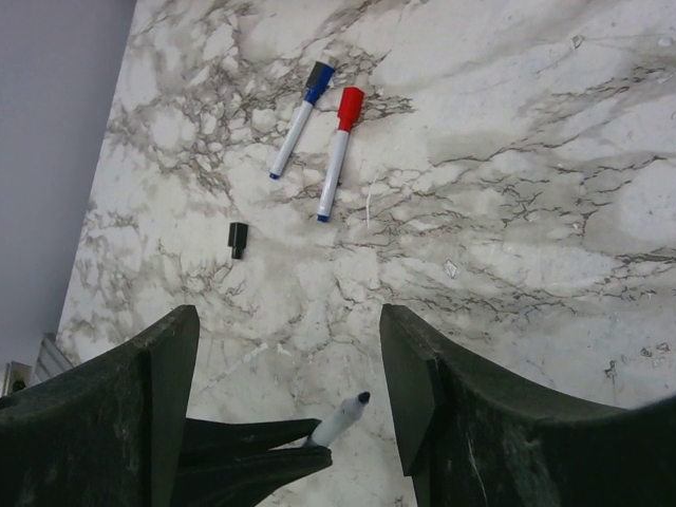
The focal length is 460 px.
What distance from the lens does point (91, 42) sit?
68.0 cm

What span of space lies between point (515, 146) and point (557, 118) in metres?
0.03

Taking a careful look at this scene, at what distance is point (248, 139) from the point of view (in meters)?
0.44

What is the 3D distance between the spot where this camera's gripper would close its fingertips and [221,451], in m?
0.07

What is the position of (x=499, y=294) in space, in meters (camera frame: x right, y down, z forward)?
(0.092, 0.023, 0.267)

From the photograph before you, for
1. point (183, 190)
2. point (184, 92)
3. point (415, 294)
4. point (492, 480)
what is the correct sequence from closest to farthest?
1. point (492, 480)
2. point (415, 294)
3. point (183, 190)
4. point (184, 92)

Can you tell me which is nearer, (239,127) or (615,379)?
(615,379)

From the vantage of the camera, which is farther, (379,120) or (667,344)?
(379,120)

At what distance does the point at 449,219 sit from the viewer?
0.29 metres

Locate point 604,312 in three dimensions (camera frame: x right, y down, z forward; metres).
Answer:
(0.132, 0.029, 0.233)

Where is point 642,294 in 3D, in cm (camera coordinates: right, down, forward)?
(14.5, 1.9, 22.4)

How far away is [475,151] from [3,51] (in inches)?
26.21

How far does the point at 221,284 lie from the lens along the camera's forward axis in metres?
0.44

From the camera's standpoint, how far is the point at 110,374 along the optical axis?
8.5 centimetres

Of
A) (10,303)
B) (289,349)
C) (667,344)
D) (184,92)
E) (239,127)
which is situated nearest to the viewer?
(667,344)

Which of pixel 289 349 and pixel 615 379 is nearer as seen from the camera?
pixel 615 379

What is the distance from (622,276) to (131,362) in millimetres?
229

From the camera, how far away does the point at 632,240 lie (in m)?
0.23

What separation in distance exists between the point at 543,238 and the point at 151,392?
224 mm

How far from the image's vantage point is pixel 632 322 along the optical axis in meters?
0.23

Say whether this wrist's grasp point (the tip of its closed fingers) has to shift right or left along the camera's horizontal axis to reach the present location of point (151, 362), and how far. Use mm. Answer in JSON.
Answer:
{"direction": "left", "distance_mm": 26}

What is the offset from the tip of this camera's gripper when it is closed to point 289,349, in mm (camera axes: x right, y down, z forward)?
(-23, 57, 218)

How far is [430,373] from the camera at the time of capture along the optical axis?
0.09m

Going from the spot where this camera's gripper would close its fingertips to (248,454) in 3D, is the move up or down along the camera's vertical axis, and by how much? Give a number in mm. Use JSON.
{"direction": "down", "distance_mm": 63}

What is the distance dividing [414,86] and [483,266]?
13.9 cm

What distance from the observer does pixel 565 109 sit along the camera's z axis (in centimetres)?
25.9

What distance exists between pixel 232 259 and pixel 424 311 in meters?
0.21
